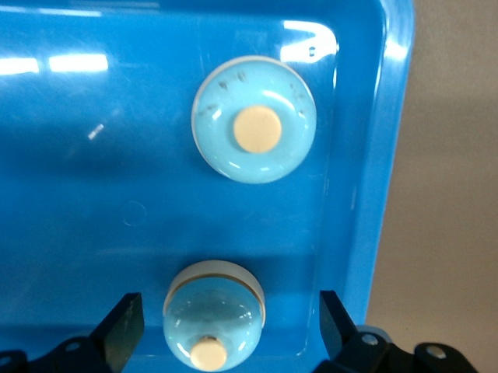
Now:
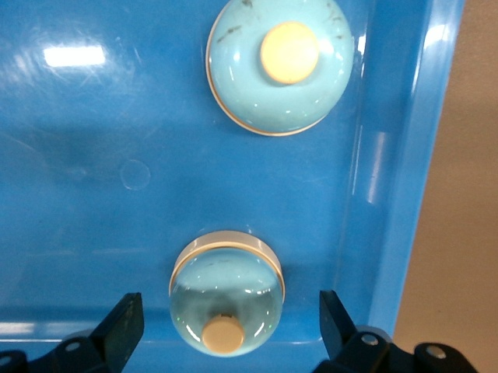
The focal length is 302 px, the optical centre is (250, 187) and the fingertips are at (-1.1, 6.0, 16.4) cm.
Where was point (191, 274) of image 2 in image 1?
[182, 299]
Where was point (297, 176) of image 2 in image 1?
[276, 213]
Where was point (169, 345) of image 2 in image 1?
[165, 358]
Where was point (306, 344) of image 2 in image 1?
[288, 358]
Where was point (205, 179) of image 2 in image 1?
[195, 217]
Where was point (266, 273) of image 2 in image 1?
[247, 299]
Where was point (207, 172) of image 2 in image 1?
[196, 211]
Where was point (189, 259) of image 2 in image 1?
[181, 285]
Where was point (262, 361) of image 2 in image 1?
out of view
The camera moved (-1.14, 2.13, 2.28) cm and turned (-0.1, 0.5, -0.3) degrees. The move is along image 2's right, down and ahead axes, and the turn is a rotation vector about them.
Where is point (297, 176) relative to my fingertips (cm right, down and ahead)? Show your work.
Same point in image 1: (276, 213)
Lens distortion: small
Without the rotation = (276, 213) rotated by (0.1, -0.5, 0.3) degrees = (273, 213)
Disparity in y = 213 - 176 = 37 px
Pixels from centre = 213 - 187 = 26 px
Depth = (focal length * move down - pixels from centre * move ahead) / disparity = (302 * 2.13 - 26 * 2.28) / 37 = (643.26 - 59.28) / 37 = 583.98 / 37 = 15.8 cm
Right of the camera = (x - centre x) * depth / focal length = (297 - 250) * 15.8 / 302 = 2.5 cm
Down from the camera = (y - centre y) * depth / focal length = (176 - 187) * 15.8 / 302 = -0.6 cm
From the fingertips = (right, down, depth) - fingertips = (2.5, -0.6, 15.8) - (-1.1, 6.0, 16.4) = (3.6, -6.6, -0.6) cm
Would the fingertips close on that exact spot? no
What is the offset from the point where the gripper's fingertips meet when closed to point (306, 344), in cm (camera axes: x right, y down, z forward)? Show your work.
Same point in image 1: (288, 358)
Lens distortion: small
Without the rotation = (288, 358) rotated by (0.1, -0.5, 0.3) degrees = (284, 357)
Disparity in x = 284 - 306 = -22 px
Pixels from centre = 284 - 250 = 34 px
Depth = (focal length * move right - pixels from centre * move ahead) / disparity = (302 * (-1.14) - 34 * 2.28) / (-22) = (-344.28 - 77.52) / (-22) = -421.8 / (-22) = 19.2 cm
Right of the camera = (x - centre x) * depth / focal length = (306 - 250) * 19.2 / 302 = 3.6 cm
Down from the camera = (y - centre y) * depth / focal length = (344 - 187) * 19.2 / 302 = 10.0 cm
From the fingertips = (right, down, depth) - fingertips = (3.6, 10.0, 19.2) - (-1.1, 6.0, 16.4) = (4.7, 4.0, 2.8) cm
Would the fingertips close on that exact spot? no
